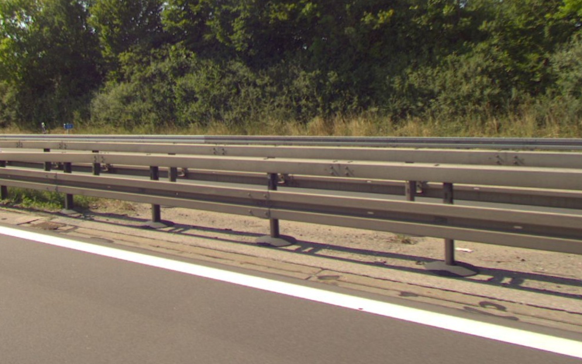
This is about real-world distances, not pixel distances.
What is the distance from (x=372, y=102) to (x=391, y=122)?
1580 millimetres

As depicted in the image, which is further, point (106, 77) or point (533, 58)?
point (106, 77)

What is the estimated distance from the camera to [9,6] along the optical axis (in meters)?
37.8

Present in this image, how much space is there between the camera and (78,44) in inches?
1481

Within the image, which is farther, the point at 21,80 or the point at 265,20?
the point at 21,80

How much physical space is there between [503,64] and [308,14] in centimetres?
813

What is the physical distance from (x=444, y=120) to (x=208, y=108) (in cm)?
1169

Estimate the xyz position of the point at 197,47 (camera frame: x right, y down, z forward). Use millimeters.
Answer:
(-5072, -7160, 31316)

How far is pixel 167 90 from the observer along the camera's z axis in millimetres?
31500

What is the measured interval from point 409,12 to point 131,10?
675 inches

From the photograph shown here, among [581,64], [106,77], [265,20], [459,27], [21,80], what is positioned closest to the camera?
[581,64]

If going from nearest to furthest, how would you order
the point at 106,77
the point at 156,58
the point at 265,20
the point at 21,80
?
the point at 265,20 < the point at 156,58 < the point at 21,80 < the point at 106,77

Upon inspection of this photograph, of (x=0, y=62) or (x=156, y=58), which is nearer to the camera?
(x=156, y=58)

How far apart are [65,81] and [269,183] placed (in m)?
33.9

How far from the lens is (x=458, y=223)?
18.9 ft

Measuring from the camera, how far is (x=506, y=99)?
23354 millimetres

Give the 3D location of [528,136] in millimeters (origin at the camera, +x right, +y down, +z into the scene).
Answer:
(7892, -1576, 21550)

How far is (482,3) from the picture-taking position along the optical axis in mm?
24316

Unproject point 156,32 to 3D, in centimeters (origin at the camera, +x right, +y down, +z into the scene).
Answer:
(-831, -900, 3497)

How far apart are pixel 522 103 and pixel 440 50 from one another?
3849mm

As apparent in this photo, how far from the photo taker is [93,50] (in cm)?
3921

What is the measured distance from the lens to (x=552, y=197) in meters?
7.12

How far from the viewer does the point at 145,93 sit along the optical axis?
105ft
